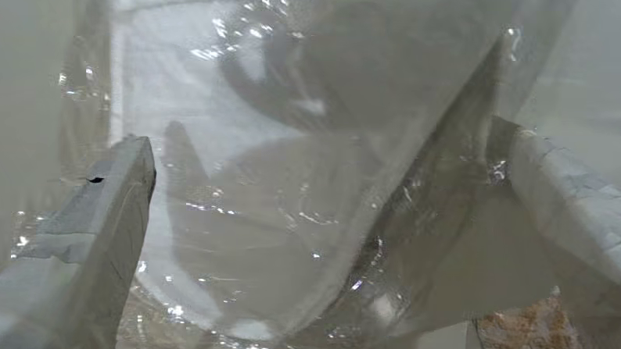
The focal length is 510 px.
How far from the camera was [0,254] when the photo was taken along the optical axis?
273mm

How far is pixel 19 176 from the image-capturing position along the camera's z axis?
0.807ft

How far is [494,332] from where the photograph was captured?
374mm

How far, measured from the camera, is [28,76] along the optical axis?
0.725ft

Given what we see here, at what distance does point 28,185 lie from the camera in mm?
244

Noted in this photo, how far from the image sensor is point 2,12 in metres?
0.216
